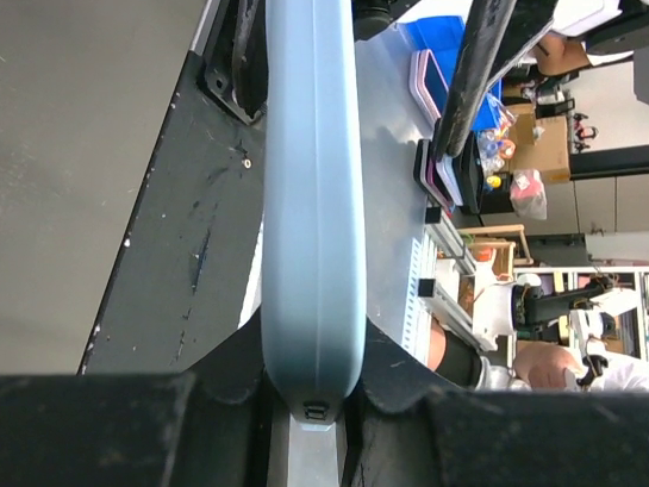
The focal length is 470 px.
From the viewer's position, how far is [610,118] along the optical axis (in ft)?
14.68

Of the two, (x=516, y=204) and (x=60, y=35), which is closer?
(x=60, y=35)

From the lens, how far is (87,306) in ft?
0.84

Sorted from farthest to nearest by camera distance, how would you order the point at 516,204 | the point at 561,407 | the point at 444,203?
the point at 516,204
the point at 444,203
the point at 561,407

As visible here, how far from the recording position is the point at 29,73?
0.23 meters

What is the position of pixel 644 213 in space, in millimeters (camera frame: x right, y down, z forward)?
(2852, -266, 4193)

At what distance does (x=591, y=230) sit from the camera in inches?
174.29

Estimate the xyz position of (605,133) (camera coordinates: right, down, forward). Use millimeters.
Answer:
(2676, -1045, 4461)

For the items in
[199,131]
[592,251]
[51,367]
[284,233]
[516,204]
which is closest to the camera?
[284,233]

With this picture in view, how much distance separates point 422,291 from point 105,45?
0.57 metres

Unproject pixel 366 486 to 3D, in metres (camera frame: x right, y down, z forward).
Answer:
(0.006, 0.035, 0.068)

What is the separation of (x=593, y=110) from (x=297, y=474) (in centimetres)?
518.9

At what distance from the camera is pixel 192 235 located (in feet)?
1.06

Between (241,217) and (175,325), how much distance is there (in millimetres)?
102

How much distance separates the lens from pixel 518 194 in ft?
13.28

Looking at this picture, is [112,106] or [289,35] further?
[112,106]

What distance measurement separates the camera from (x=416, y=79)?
727mm

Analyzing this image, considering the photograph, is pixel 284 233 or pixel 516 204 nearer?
pixel 284 233

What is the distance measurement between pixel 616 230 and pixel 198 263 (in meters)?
4.89

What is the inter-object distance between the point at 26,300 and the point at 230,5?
0.26 meters

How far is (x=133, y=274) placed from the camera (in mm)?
282

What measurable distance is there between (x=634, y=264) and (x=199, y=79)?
490.3 centimetres

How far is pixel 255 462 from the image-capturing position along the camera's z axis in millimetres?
62
